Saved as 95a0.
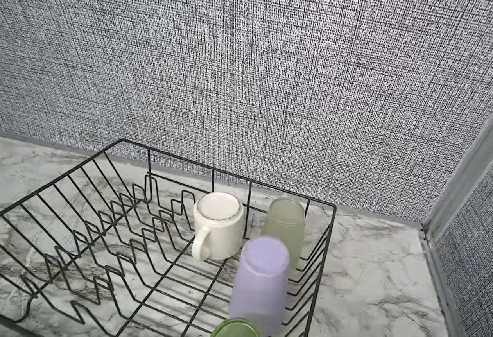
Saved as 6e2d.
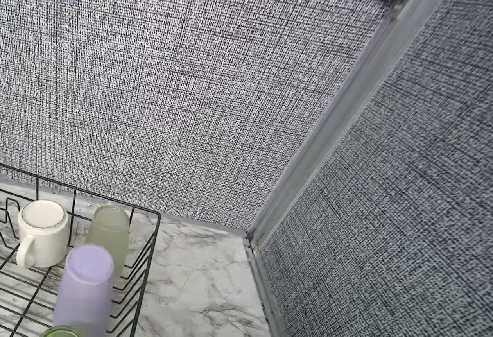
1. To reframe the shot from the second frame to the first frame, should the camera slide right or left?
left
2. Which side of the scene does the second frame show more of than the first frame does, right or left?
right
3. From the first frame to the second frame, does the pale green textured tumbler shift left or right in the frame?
left
